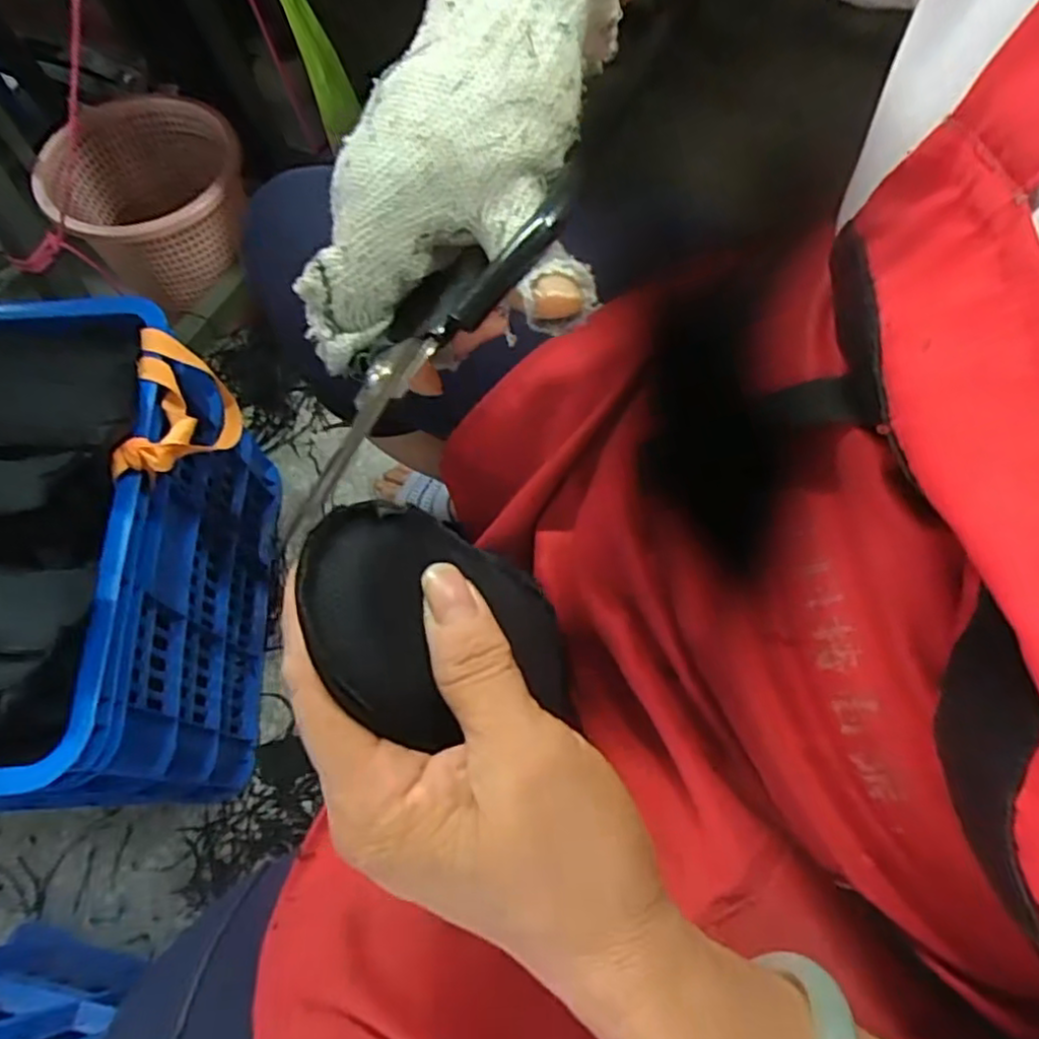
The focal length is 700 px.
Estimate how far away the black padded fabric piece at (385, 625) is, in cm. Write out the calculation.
Edges: (300, 626), (559, 626)
Real span ≈ 7.9 cm
Span in pixels = 559 − 300 = 259 px
Distance = focal length × real span ÷ span in pixels = 700 × 7.9 ÷ 259 = 21.4 cm
